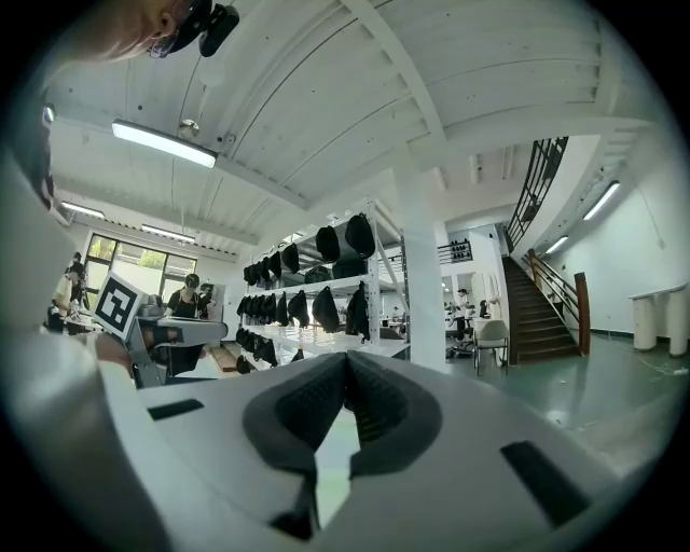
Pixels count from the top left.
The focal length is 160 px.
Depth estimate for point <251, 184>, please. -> I'd say 1.66 m.
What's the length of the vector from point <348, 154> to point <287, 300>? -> Estimated: 1.61 m.
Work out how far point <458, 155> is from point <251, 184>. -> It comes to 2.23 m.
